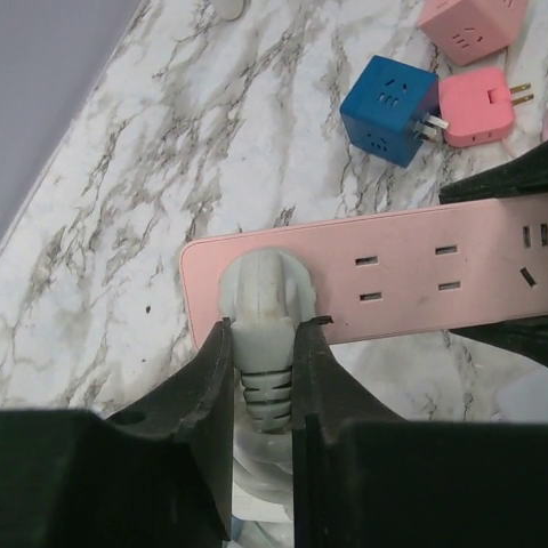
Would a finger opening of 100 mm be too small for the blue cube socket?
no

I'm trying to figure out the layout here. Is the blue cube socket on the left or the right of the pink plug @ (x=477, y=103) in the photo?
left

